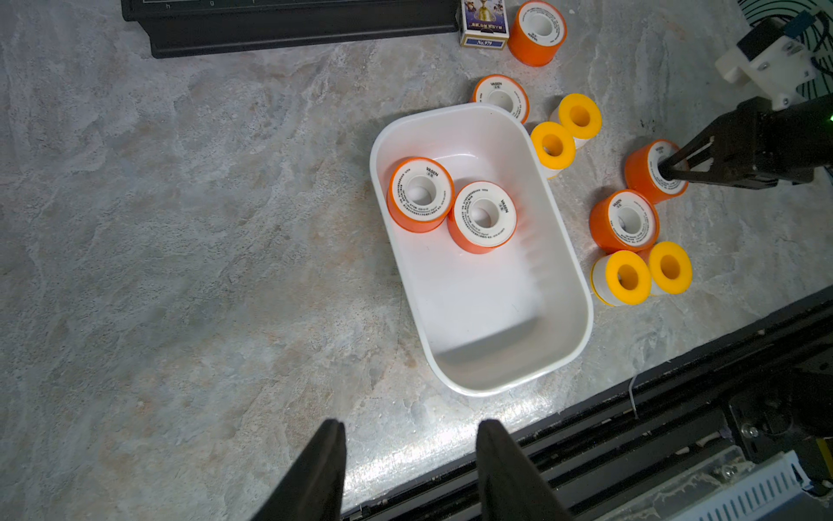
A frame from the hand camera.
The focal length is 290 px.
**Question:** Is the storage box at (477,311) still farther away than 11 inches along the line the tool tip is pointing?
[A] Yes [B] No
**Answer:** [B] No

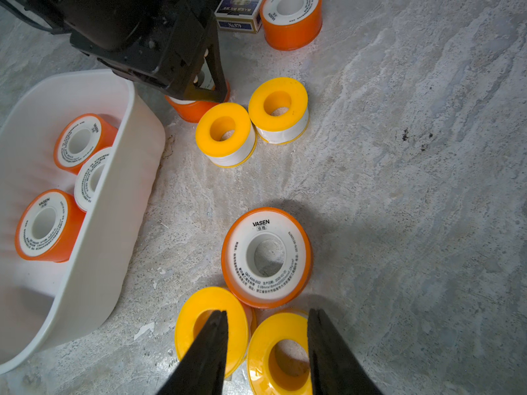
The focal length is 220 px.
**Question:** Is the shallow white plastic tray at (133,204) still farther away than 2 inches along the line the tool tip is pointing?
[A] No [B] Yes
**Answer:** [B] Yes

